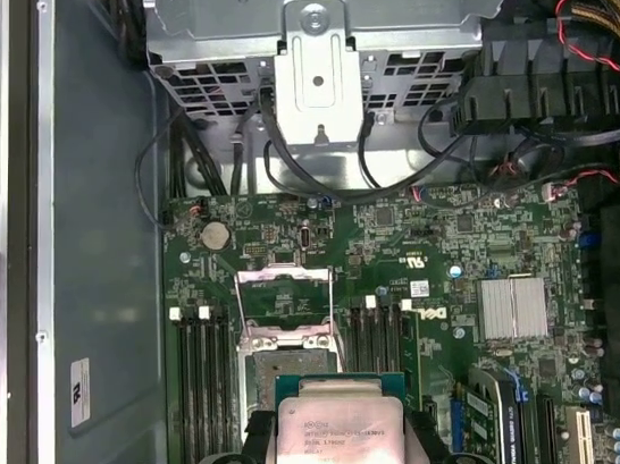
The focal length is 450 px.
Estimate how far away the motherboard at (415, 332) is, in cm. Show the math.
Real span ≈ 30.2 cm
Opposite edges: (166, 321), (596, 340)
Apparent span = sqrt((596 - 166)^2 + (340 - 321)^2) = 430 px
Distance = focal length * real span / apparent span = 450 * 30.2 / 430 = 31.6 cm
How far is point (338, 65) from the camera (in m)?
0.253
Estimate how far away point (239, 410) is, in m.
0.318
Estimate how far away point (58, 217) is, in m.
0.188
